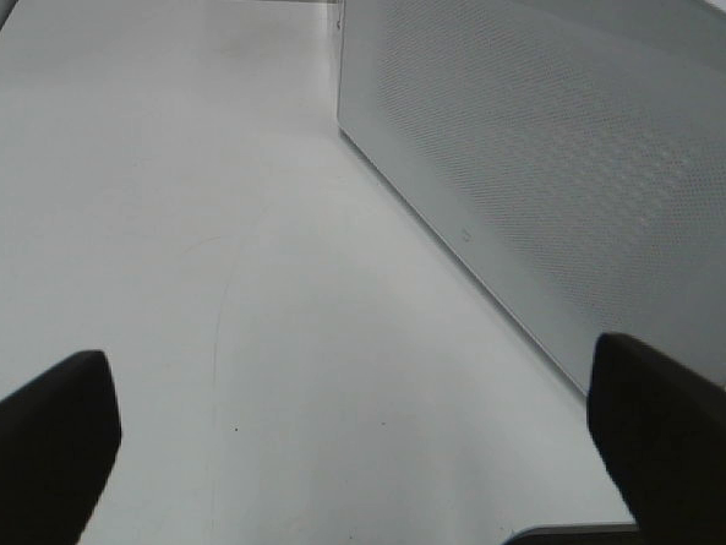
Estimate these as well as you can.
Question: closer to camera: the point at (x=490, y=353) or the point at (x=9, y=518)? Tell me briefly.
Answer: The closer one is the point at (x=9, y=518).

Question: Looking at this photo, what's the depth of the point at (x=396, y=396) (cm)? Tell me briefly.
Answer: The point at (x=396, y=396) sits about 39.2 cm away.

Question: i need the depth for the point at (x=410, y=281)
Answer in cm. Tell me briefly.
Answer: 44.8 cm from the camera.

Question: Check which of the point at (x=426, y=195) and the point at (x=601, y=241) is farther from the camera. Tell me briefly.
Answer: The point at (x=426, y=195) is more distant.

